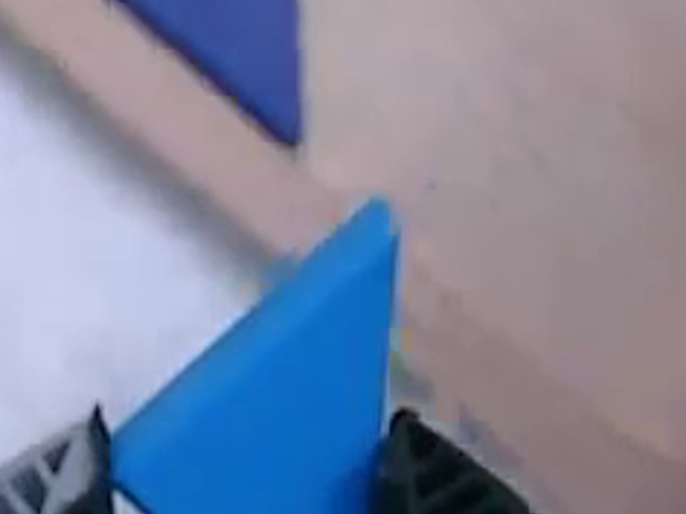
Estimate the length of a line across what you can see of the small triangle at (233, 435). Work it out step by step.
Physical size ≈ 2.4 cm
Edge pixels: (124, 423), (378, 453)
Size in the image = sqrt((378 - 124)^2 + (453 - 423)^2) = 256 px
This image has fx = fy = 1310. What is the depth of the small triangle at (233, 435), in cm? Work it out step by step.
Distance from the camera = focal length * physical size / size in the image = 1310 * 2.4 / 256 = 12.3 cm
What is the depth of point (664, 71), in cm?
15.6
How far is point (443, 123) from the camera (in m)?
0.16
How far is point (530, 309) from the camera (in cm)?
15.4
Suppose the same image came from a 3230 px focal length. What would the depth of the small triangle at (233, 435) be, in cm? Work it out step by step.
Distance from the camera = focal length * physical size / size in the image = 3230 * 2.4 / 256 = 30.3 cm
